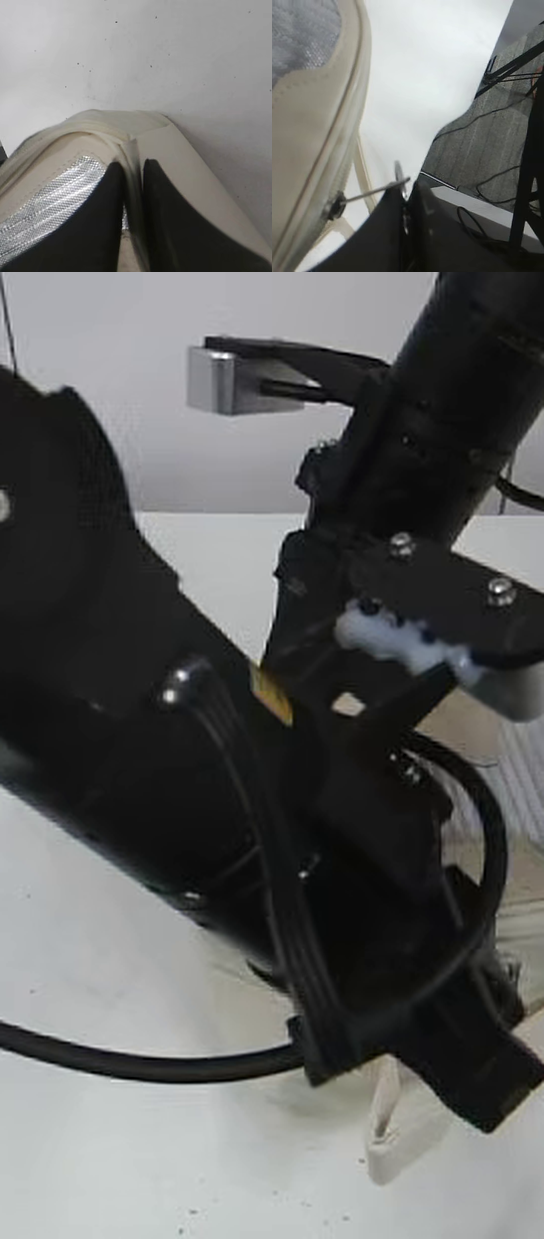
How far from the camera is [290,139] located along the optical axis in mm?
120

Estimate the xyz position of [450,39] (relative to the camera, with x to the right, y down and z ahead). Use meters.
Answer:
(0.049, -0.109, 0.316)

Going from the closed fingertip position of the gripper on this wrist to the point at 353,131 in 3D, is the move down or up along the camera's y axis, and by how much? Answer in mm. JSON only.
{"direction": "up", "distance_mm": 30}

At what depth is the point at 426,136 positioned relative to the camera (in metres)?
0.29

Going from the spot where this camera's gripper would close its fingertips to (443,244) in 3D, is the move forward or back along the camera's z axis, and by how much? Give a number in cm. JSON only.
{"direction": "back", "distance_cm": 4.7}

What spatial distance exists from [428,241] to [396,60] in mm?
241

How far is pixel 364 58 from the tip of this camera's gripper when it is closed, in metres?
0.07

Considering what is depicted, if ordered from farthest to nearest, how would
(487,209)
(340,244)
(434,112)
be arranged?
(487,209)
(434,112)
(340,244)

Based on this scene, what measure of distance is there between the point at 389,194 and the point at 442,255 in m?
0.04

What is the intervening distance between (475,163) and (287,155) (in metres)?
1.21

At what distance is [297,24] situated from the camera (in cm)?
12.8

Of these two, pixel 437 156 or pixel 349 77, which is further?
pixel 437 156

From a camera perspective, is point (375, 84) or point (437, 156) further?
point (437, 156)

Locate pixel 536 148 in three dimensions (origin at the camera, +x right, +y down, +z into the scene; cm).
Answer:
(14.0, 1.4, 31.0)

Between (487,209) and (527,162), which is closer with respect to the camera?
(527,162)

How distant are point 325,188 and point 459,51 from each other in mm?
248

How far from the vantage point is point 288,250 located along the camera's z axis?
115mm

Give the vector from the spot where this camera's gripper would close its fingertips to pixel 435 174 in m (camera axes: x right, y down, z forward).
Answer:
(0.118, 0.136, 1.084)

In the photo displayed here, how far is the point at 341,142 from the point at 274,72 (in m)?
0.04

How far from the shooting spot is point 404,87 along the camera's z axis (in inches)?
11.33

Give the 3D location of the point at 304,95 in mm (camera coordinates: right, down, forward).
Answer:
(-46, -18, 124)

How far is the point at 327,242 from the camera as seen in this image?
0.800 feet

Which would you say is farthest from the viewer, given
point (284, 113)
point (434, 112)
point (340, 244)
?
point (434, 112)

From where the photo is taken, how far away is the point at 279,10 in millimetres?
126

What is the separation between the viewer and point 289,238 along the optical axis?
115mm

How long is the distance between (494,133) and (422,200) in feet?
4.24

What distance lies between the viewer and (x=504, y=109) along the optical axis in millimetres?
1367
